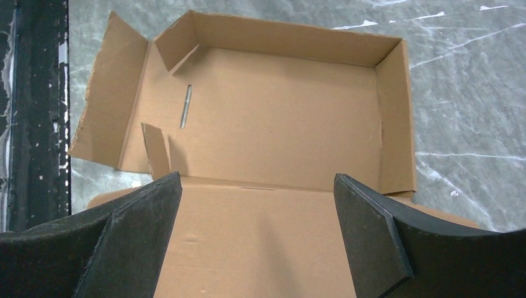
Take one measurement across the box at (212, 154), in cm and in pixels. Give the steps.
Real size ≈ 34.9 cm
Endpoints: (71, 154), (414, 154)
Size in the image = 414 - 71 = 343 px
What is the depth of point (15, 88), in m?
0.332
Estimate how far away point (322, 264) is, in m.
0.255
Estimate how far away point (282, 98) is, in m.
0.351
